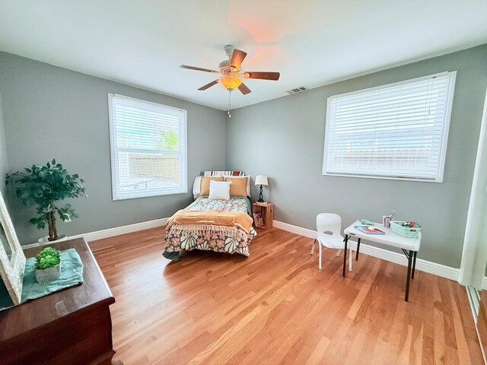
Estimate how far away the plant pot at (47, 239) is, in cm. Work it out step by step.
Opposite edges: (37, 241), (66, 235)
Real size ≈ 36.6 cm
Apparent size = √((66 − 37)² + (241 − 235)²) = 30 px
Focal length ≈ 190 px
Depth = focal length × real size ÷ apparent size = 190 × 36.6 ÷ 30 = 231.8 cm
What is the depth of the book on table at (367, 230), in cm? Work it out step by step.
Opposite edges: (354, 228), (385, 232)
Real size ≈ 35.1 cm
Apparent size = √((385 − 354)² + (232 − 228)²) = 31 px
Depth = focal length × real size ÷ apparent size = 190 × 35.1 ÷ 31 = 215.1 cm
